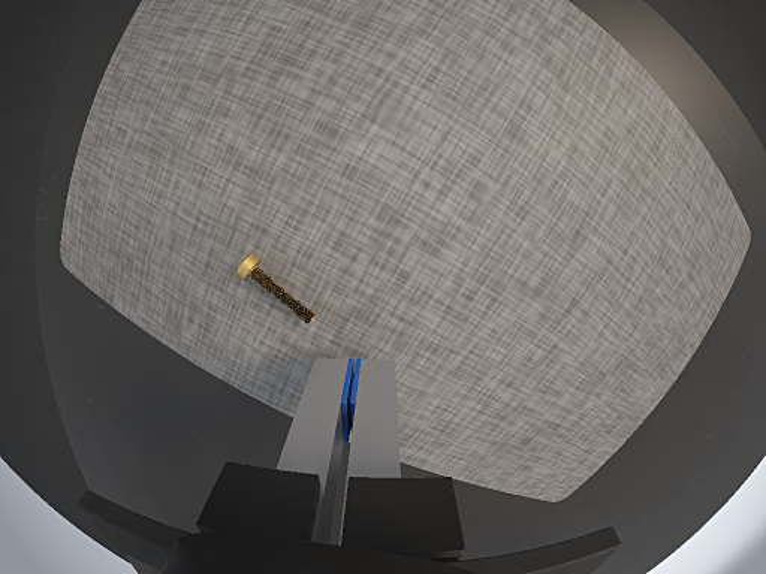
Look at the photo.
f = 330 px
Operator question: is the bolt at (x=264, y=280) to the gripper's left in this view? Yes
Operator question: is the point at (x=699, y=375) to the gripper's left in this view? No
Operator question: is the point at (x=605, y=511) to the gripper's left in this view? No
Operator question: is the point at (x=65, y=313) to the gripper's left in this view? Yes
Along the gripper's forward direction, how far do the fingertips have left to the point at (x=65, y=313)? About 2.3 cm.
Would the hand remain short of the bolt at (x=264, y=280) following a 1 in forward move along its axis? No
